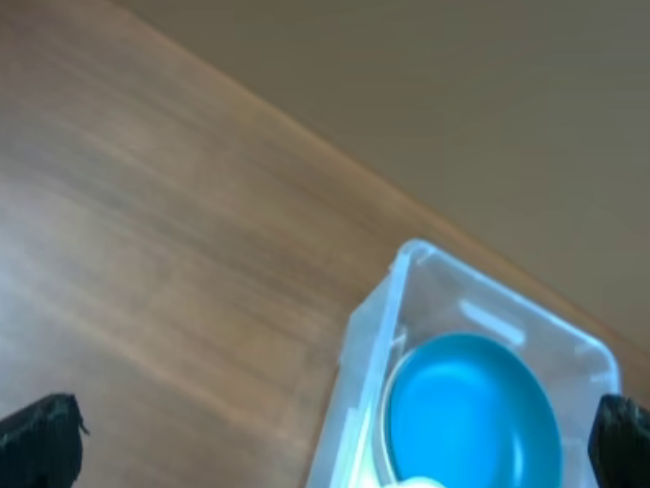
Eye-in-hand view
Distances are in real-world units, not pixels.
The direct distance between point x=426, y=213 and point x=485, y=375 works out to 24 cm.
The distance between the lens and point x=485, y=375 is 58 cm.
Point x=505, y=190 appears at a camera distance of 67 cm.
Measured point to point, point x=58, y=61 and point x=505, y=190 are 55 cm apart.
